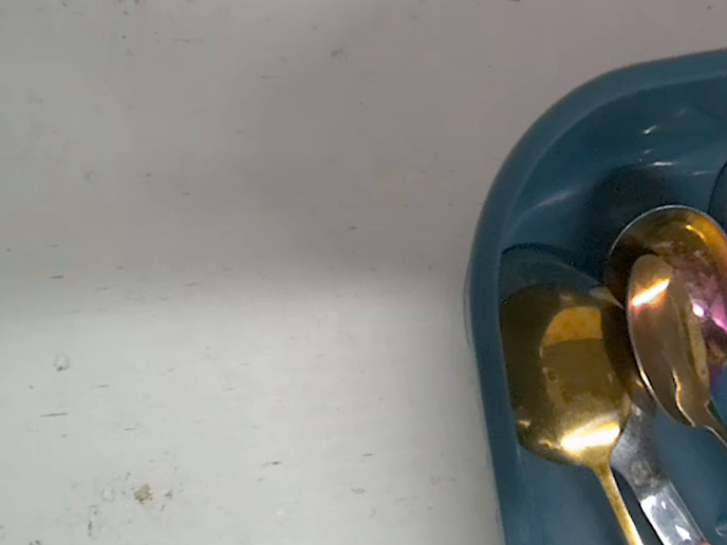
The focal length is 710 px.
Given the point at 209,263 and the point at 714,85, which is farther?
the point at 209,263

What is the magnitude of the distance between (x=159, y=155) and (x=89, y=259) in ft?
0.103

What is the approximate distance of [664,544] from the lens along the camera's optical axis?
0.642 feet

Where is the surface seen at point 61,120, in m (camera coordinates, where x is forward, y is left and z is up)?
(0.207, 0.077, 0.037)

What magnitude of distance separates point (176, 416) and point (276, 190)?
0.063 meters

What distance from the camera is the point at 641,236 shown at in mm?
192

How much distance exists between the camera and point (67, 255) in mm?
205

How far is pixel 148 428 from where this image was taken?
20.3 cm

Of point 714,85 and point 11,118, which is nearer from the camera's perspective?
point 714,85

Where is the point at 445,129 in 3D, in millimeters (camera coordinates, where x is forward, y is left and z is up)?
(213, -26, 40)

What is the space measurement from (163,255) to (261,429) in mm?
52

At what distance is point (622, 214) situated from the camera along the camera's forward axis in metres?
0.209

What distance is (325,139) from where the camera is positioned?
21.0 cm

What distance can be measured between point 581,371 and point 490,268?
62 mm

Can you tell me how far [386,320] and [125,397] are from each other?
0.233 ft

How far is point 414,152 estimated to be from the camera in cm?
21.2

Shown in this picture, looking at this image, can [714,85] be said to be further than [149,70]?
No

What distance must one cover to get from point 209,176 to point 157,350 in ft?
0.151

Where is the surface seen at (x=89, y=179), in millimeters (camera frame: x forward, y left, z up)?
(206, 70, 23)

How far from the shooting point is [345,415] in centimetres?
20.6

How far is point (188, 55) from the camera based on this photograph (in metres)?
0.210
